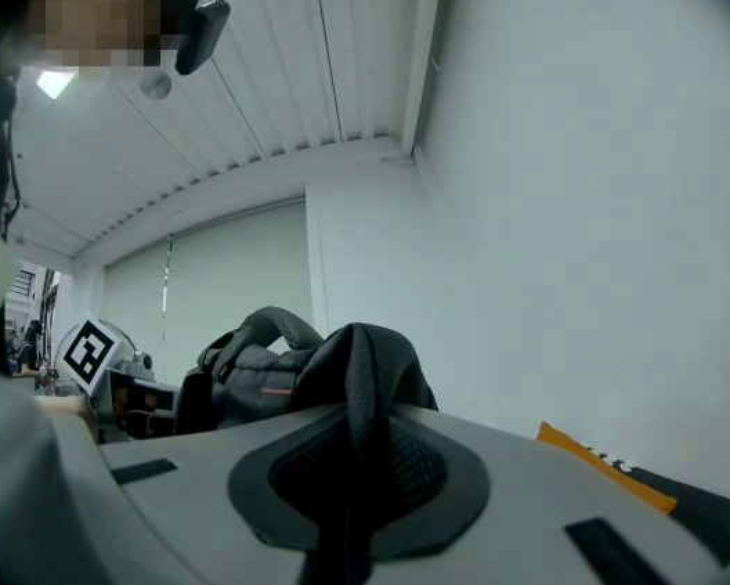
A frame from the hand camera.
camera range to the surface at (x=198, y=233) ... 177.5 centimeters
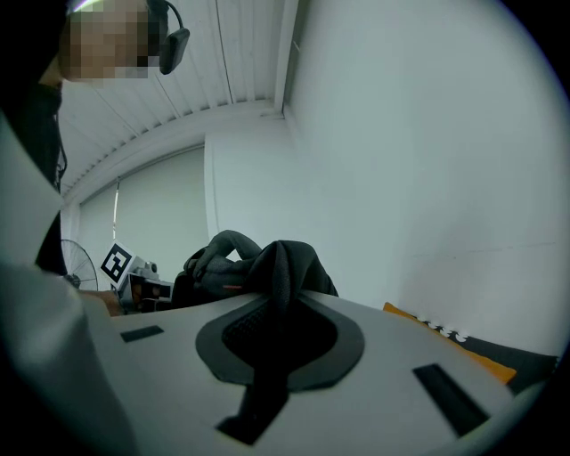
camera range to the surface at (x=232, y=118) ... 124.8 centimeters
